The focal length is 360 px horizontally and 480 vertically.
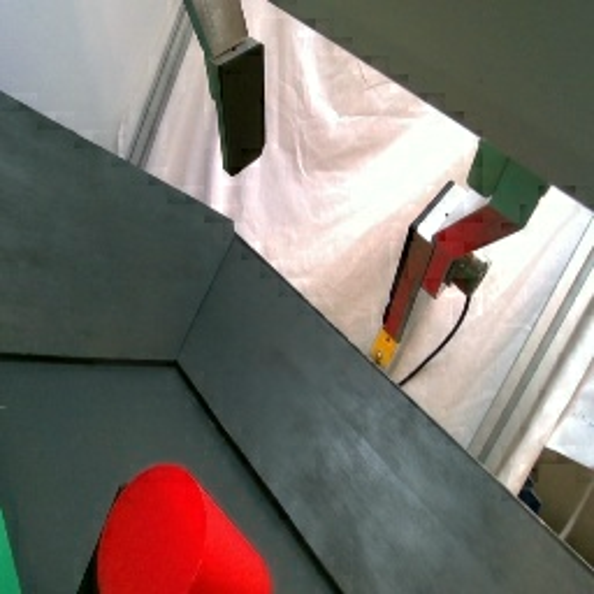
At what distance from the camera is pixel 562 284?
0.49 m

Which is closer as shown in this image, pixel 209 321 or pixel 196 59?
pixel 209 321

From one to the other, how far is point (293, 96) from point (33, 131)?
52.4 centimetres

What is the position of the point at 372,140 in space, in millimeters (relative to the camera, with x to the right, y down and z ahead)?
(157, -228, 691)

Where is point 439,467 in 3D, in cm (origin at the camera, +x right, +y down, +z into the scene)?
(18.2, 15.3, 43.9)

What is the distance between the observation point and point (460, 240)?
0.329 ft

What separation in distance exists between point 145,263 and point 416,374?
429mm

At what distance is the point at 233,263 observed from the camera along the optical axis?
630 mm

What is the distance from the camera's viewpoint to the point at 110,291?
1.469 feet

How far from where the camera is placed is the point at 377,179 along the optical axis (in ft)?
2.19

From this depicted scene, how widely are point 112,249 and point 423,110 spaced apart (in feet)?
1.79

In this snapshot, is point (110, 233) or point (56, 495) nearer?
point (56, 495)

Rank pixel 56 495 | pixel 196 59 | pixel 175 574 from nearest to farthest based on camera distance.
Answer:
pixel 175 574
pixel 56 495
pixel 196 59

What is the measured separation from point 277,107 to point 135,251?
1.500 feet

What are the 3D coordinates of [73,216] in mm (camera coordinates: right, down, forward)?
(-252, -72, 419)

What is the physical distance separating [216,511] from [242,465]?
0.928 feet

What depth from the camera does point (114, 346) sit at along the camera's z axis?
44.5 cm

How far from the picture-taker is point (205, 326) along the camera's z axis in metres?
0.56

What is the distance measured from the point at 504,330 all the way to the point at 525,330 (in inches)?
1.02

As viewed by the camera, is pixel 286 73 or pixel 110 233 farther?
pixel 286 73

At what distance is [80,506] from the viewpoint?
0.29 metres

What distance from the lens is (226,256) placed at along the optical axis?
2.103ft

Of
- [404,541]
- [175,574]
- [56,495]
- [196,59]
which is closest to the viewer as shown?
[175,574]
